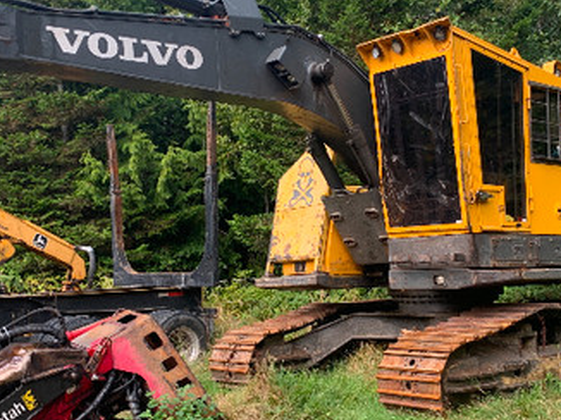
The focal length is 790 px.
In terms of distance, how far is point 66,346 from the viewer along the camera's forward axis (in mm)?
5085

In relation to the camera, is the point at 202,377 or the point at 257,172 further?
the point at 257,172

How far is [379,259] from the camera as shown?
768 centimetres

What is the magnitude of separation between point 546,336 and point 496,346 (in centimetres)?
91

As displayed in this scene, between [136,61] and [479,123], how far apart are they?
294 centimetres

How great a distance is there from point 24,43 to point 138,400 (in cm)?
245

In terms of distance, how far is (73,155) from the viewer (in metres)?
18.0

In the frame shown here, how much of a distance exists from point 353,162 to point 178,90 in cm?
222

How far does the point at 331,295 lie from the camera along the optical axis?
12.7 metres

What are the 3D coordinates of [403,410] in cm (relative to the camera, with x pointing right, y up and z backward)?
(99, -161, -626)

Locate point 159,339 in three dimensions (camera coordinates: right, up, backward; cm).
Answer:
(-80, -86, -521)

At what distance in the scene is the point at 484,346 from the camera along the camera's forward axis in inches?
268

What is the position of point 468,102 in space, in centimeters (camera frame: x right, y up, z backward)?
(159, 91, -663)

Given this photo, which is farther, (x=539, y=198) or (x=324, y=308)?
(x=324, y=308)

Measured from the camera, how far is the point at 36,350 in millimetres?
4779

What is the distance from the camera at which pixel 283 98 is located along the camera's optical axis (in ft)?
21.3

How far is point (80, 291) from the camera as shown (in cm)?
1113

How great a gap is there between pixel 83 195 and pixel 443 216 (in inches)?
478

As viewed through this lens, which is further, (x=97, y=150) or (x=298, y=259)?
(x=97, y=150)

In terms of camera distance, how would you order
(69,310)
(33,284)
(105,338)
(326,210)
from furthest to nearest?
(33,284), (69,310), (326,210), (105,338)

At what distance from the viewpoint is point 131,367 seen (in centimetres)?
502

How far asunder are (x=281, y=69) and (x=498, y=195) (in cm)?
215

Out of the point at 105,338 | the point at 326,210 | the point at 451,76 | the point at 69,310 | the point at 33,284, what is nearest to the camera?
the point at 105,338
